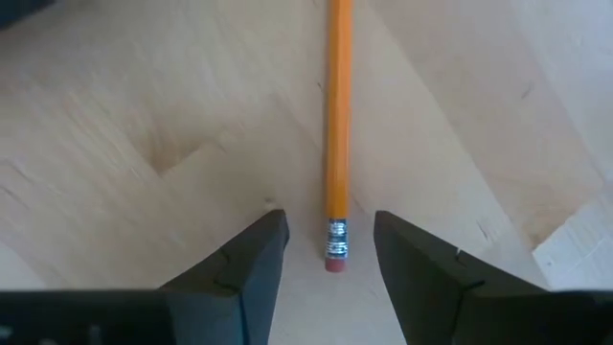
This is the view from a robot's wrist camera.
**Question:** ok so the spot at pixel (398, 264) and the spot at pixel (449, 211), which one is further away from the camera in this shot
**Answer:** the spot at pixel (449, 211)

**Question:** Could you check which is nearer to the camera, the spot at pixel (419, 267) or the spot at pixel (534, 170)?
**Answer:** the spot at pixel (419, 267)

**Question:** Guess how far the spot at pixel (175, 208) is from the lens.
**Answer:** ~0.093 meters

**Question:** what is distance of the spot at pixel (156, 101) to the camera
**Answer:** ~0.091 meters

